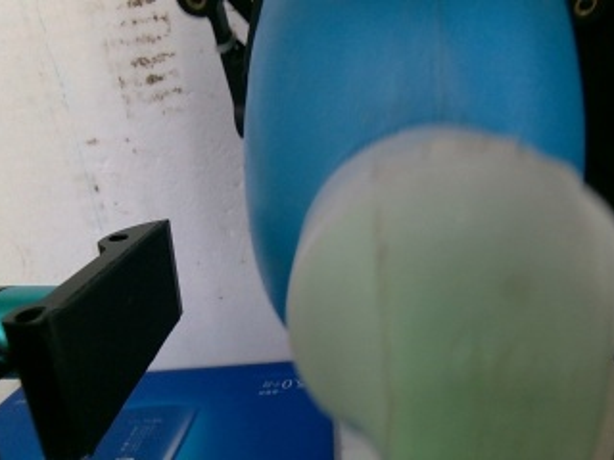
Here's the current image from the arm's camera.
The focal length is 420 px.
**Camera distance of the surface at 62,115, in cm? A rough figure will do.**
Its depth is about 28 cm.

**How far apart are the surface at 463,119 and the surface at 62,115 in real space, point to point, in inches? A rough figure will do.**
About 11 in.

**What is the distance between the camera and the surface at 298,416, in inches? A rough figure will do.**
Somewhere near 11 in.

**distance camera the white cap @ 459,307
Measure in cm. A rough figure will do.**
Roughly 6 cm from the viewpoint.

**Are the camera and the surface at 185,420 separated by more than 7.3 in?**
yes

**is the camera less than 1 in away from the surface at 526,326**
no

